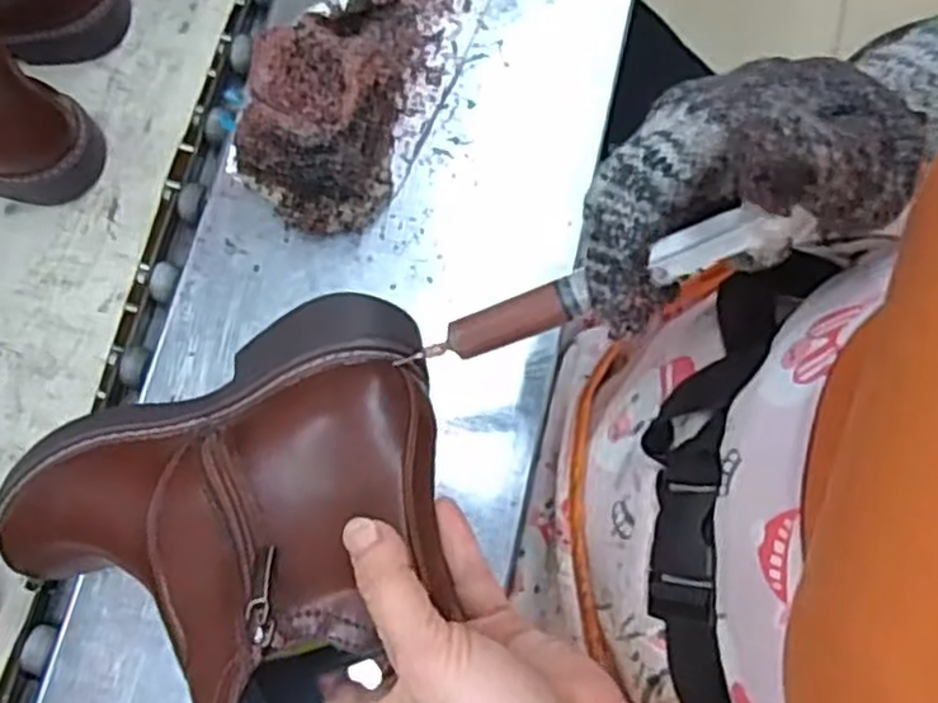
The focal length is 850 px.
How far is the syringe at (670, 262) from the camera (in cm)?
33.2
